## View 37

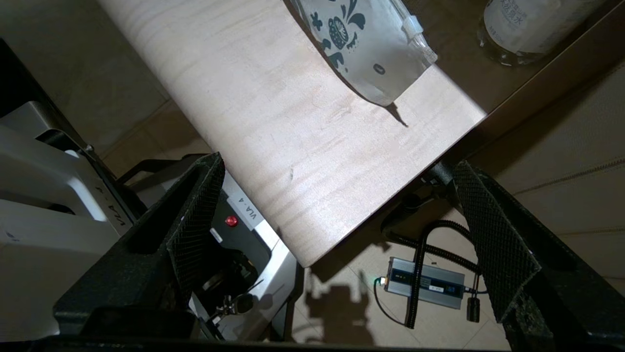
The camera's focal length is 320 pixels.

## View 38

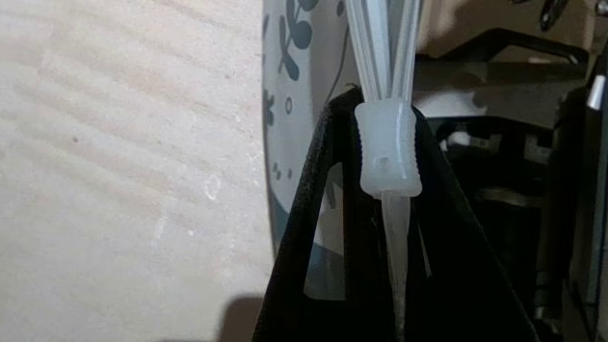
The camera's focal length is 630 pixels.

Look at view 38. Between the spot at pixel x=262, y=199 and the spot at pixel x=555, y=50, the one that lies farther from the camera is the spot at pixel x=555, y=50.
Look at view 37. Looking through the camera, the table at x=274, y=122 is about 28.3 cm away.
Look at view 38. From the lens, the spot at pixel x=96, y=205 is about 20.8 cm away.
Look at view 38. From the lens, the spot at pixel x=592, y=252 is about 35.0 cm away.
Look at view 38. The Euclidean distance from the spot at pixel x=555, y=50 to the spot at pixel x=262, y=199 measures 70.8 cm.
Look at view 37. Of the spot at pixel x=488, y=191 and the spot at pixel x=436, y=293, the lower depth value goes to the spot at pixel x=488, y=191.
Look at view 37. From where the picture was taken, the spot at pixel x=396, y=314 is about 95.4 cm away.
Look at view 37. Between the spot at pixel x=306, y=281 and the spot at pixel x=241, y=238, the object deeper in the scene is the spot at pixel x=306, y=281.
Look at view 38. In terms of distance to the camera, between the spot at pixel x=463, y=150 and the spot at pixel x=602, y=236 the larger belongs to the spot at pixel x=463, y=150.
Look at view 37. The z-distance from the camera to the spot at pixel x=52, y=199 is 33.6 cm.
